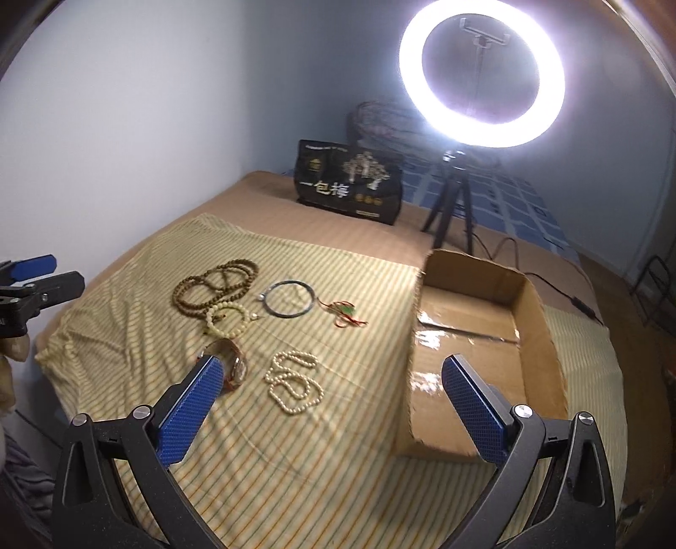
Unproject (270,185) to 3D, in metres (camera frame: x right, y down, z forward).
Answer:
(-0.166, -0.254, 0.649)

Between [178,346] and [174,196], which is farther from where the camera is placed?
[174,196]

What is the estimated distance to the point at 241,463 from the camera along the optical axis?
0.599 feet

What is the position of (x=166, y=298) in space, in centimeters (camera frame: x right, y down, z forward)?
(-24.7, 2.7, 33.0)

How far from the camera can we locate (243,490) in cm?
16.2

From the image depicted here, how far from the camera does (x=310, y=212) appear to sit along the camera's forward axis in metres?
0.544

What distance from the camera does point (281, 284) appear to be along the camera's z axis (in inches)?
14.42

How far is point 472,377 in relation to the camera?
81mm

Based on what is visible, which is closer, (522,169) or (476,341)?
(476,341)

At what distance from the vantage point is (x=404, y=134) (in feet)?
3.266

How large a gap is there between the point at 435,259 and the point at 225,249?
0.339 m

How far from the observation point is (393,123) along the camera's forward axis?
38.73 inches

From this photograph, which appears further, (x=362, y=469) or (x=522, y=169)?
(x=522, y=169)

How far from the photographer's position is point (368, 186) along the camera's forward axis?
0.489 m

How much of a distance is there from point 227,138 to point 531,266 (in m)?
0.788

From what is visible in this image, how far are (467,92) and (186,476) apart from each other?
578 millimetres

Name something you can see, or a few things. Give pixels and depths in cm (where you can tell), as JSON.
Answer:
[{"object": "pearl strand", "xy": [293, 382]}, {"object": "open cardboard box", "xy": [485, 338], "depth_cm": 28.9}]

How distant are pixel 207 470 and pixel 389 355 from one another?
0.746 ft
